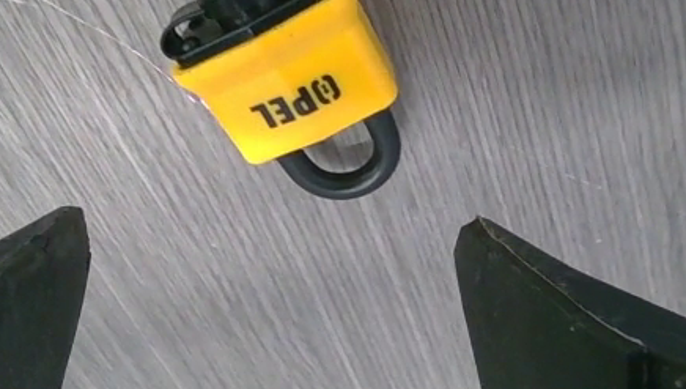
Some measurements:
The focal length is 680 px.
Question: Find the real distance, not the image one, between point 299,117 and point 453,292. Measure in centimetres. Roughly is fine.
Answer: 10 cm

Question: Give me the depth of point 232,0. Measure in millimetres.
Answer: 152 mm

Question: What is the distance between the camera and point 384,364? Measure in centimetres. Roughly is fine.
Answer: 26 cm

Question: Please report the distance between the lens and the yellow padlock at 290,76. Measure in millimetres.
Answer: 161 mm

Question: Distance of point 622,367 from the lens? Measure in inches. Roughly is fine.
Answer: 3 in

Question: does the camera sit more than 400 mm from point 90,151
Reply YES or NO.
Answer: NO

